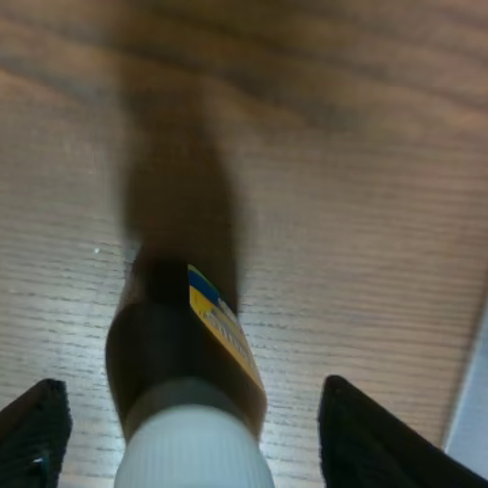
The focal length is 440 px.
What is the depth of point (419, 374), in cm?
18.8
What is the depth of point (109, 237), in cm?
17.2
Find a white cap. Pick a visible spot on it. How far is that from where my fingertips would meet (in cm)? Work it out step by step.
Where the fingertips would meet: pixel (178, 400), depth ≈ 9.5 cm
White cap: pixel (193, 446), depth ≈ 7.6 cm
Ahead = object depth - fingertip depth = 7.6 - 9.5 = -1.9 cm
Right of the fingertips ≈ 0.3 cm
Down from the fingertips ≈ 0.1 cm
Distance = √(ahead² + right² + down²) = √((-1.9)² + 0.3² + 0.1²) = 1.9 cm
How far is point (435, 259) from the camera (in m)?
0.18
